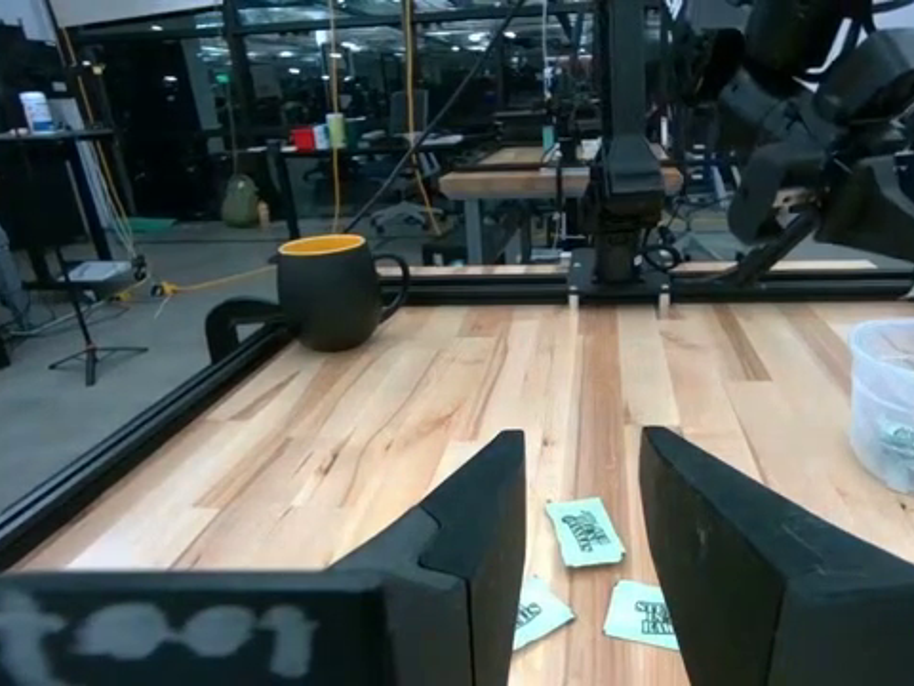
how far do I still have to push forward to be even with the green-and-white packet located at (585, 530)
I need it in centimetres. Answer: ~20.8 centimetres.
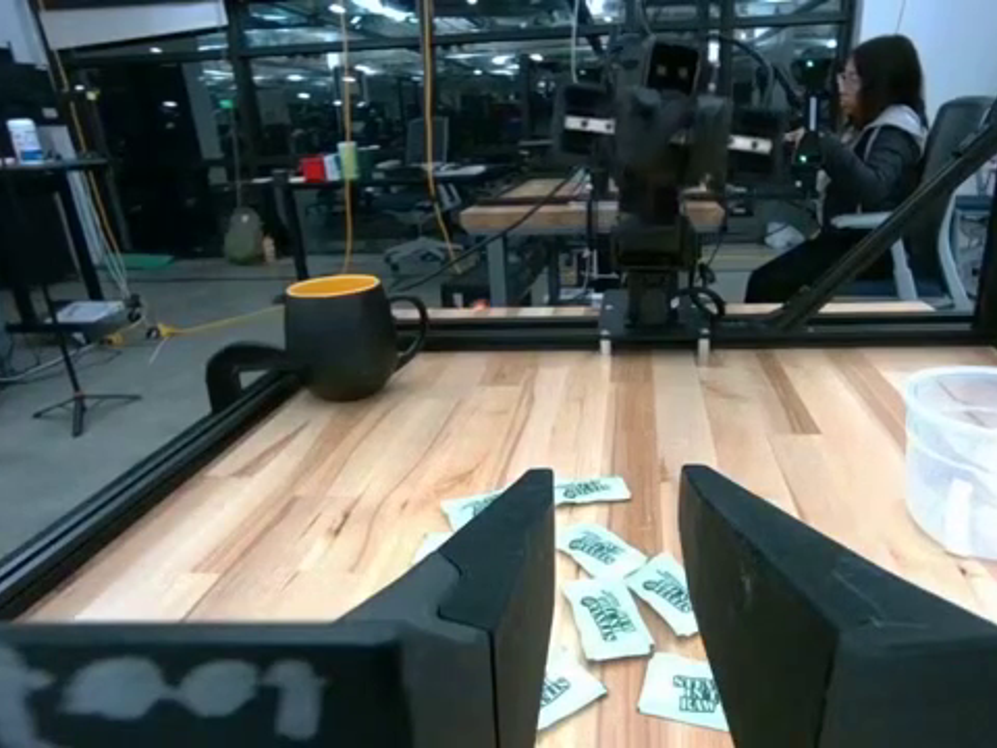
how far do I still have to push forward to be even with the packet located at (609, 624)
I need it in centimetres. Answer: ~18.5 centimetres.
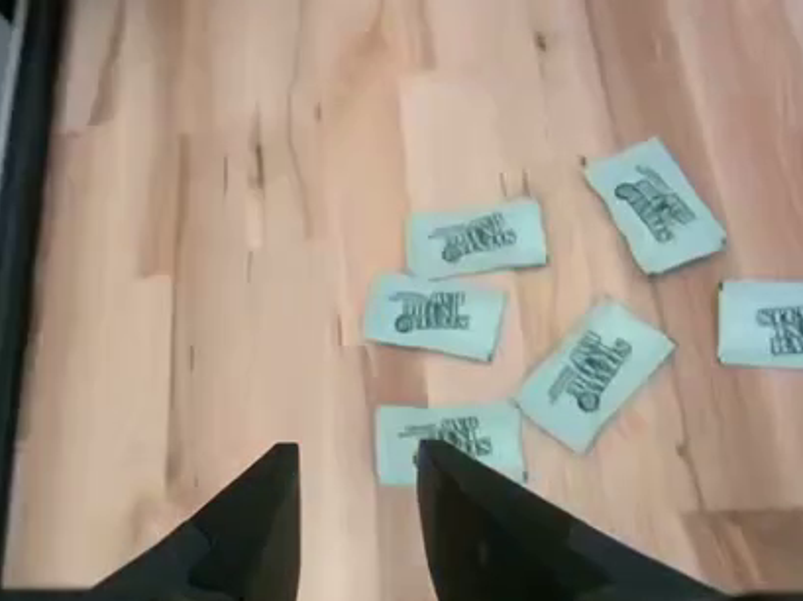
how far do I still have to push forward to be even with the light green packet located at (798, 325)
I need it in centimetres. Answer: ~13.8 centimetres.
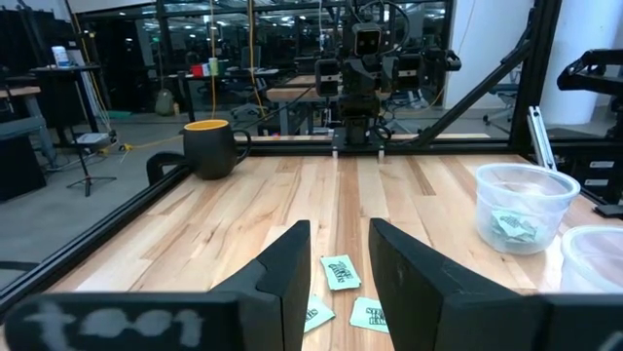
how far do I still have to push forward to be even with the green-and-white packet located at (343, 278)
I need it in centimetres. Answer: ~19.6 centimetres.
